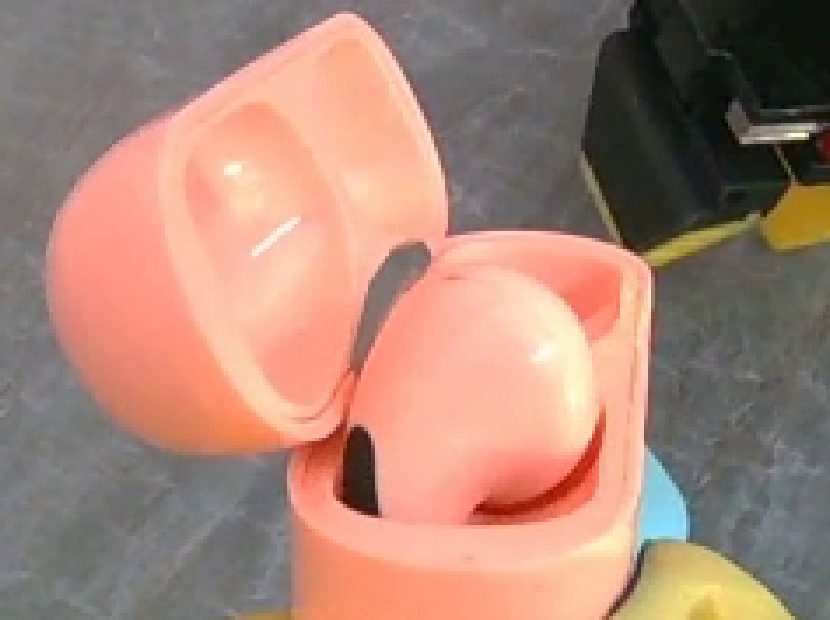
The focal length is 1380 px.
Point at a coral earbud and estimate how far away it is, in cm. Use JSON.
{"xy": [481, 394], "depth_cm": 8.4}
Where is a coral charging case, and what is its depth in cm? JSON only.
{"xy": [215, 253], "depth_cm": 8.5}
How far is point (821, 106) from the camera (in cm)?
31.4
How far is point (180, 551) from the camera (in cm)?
35.1
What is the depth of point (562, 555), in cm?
7.8
